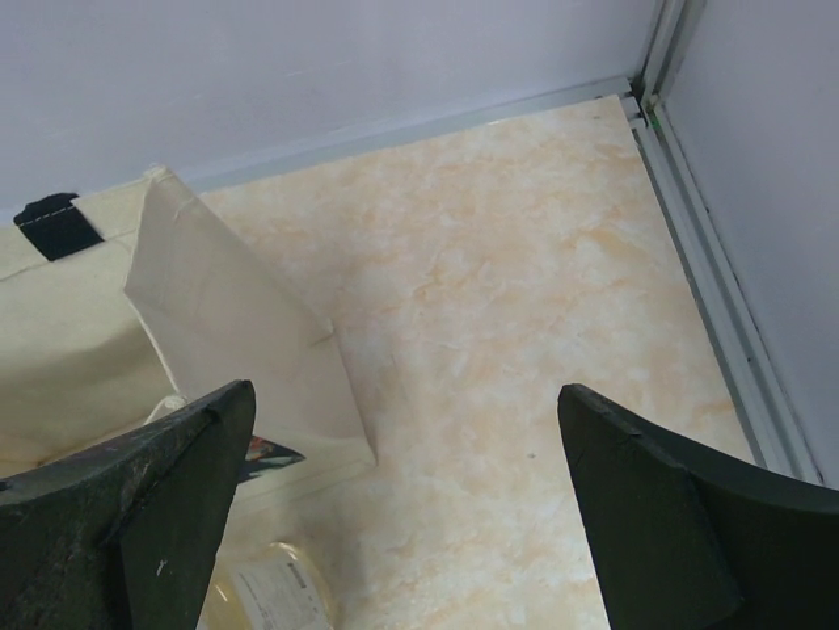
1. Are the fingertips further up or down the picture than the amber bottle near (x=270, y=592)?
up
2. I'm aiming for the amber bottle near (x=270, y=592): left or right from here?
left
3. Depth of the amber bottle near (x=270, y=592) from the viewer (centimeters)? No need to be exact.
34
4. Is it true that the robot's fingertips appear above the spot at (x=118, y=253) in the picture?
no
